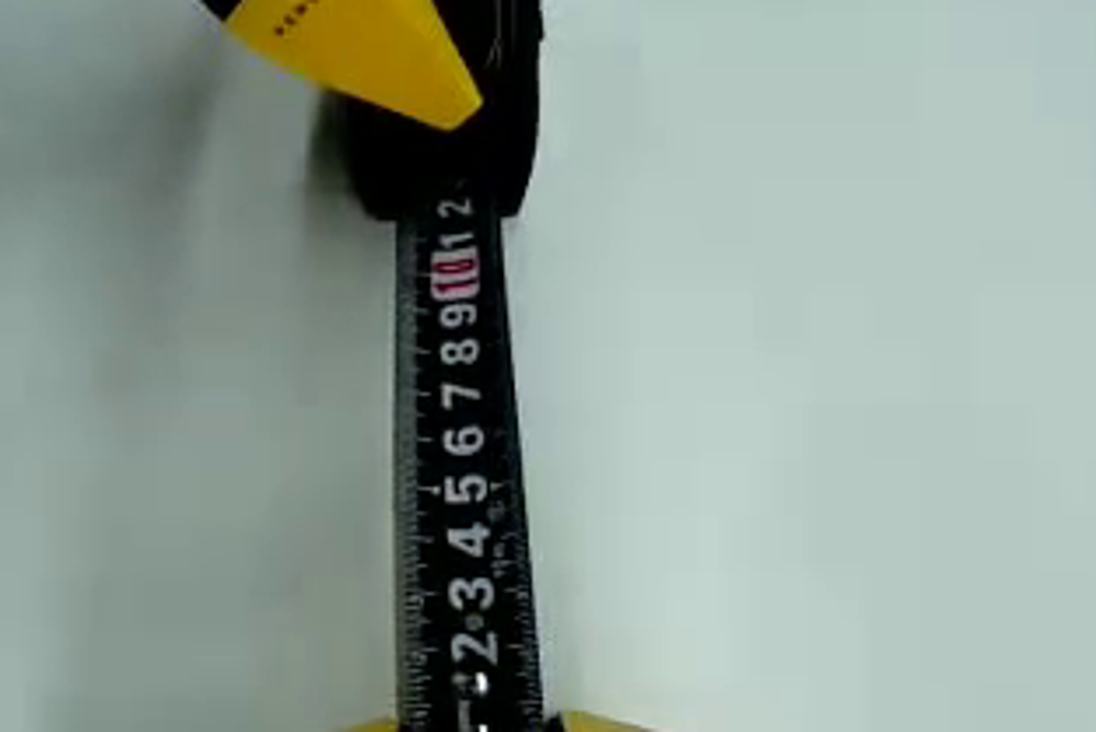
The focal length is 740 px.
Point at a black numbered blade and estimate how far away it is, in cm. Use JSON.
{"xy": [467, 698], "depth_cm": 11.4}
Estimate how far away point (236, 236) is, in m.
0.185
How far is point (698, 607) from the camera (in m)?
0.136
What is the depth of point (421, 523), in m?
0.128
